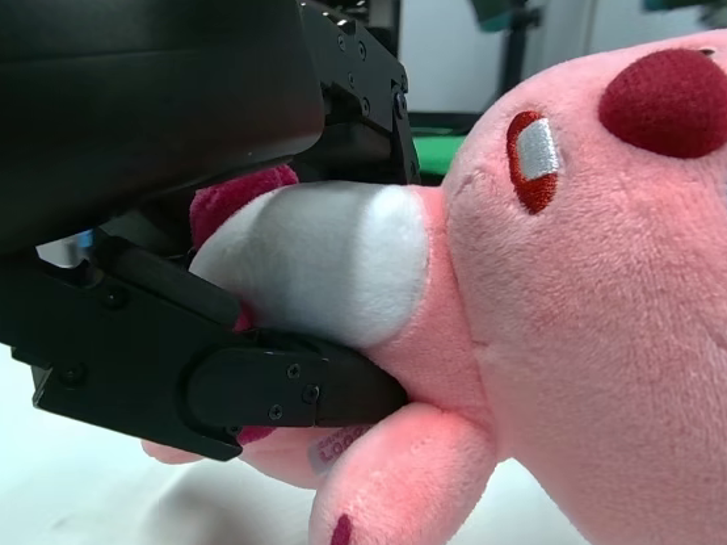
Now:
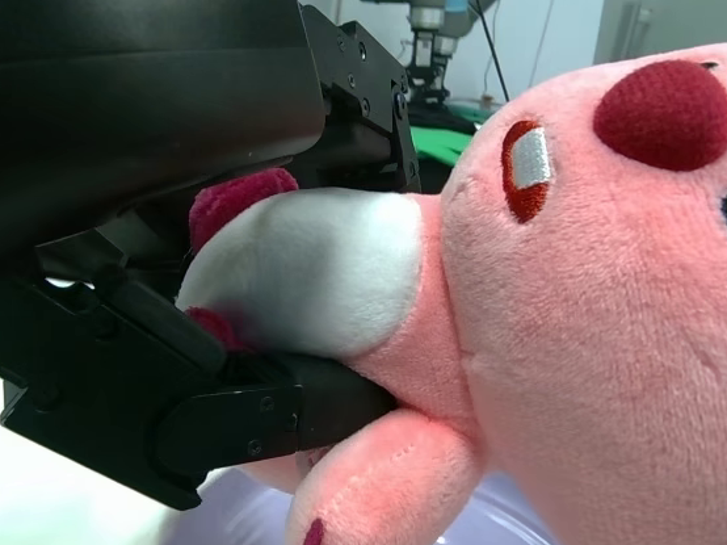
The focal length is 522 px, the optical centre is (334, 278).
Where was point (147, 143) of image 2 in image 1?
on the gripper
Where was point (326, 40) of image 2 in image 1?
on the gripper
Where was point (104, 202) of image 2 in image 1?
on the gripper
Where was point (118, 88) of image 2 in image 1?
on the gripper
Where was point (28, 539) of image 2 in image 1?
out of view
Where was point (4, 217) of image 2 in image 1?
on the gripper
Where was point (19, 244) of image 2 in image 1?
on the gripper
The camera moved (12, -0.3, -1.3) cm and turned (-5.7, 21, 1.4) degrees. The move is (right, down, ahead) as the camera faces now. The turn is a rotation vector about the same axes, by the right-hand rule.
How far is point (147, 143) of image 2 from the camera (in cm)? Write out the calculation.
Same point in image 1: it moves with the camera, so can't triangulate
Estimated depth ≈ 6.5 cm
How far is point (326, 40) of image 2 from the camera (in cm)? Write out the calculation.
Same point in image 1: it moves with the camera, so can't triangulate
Estimated depth ≈ 10.6 cm
